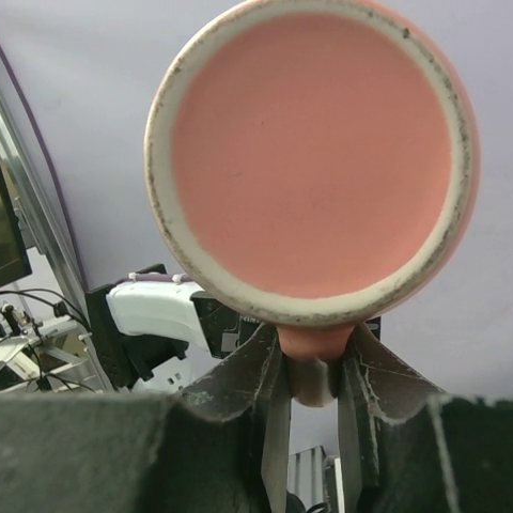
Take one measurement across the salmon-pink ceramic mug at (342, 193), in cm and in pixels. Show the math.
Real size: about 5.8 cm
Endpoints: (195, 34), (424, 281)
Apparent size = sqrt((424 - 195)^2 + (281 - 34)^2) = 337 px
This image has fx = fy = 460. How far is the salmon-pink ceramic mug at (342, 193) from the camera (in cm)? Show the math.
Distance = focal length * real size / apparent size = 460 * 5.8 / 337 = 7.9 cm
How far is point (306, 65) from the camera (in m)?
0.08
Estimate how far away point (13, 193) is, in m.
0.76
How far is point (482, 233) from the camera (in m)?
0.80
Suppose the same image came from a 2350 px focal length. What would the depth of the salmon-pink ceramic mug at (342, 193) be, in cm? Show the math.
Distance = focal length * real size / apparent size = 2350 * 5.8 / 337 = 40.4 cm
